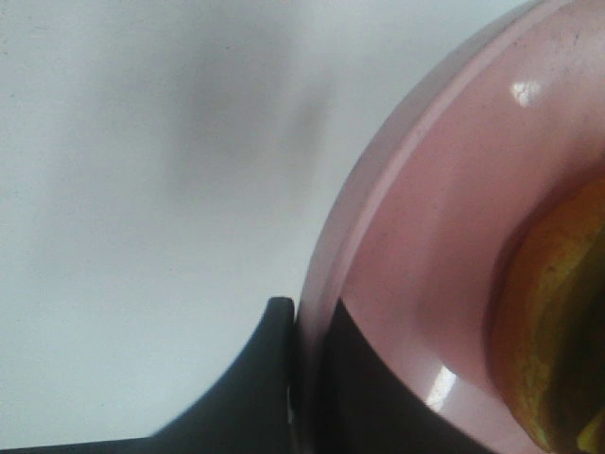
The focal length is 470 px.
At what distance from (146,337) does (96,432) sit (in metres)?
0.050

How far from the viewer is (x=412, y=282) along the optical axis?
0.133 meters

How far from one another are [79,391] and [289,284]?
0.106 m

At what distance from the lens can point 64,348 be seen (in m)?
0.201

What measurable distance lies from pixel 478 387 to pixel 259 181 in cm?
12.7

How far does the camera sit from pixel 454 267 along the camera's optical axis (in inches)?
5.43

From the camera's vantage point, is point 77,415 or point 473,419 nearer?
point 473,419

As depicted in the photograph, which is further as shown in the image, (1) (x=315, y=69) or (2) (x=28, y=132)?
(1) (x=315, y=69)

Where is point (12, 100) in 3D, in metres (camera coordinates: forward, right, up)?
(0.173, -0.105, 0.039)

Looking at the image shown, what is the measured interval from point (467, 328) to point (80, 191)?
5.98 inches

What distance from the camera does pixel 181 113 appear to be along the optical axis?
20.0 centimetres

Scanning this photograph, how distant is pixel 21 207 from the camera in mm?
181

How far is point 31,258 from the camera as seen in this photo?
0.614 ft

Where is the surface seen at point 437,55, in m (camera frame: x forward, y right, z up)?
(0.254, 0.072, 0.083)

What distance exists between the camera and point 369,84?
0.239 meters

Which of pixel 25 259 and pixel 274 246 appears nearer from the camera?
pixel 25 259

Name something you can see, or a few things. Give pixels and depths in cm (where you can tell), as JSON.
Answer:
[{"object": "glossy round pink plate", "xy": [425, 208], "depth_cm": 12.7}, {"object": "golden-brown burger", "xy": [559, 322]}]

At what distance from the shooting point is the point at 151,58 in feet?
0.624
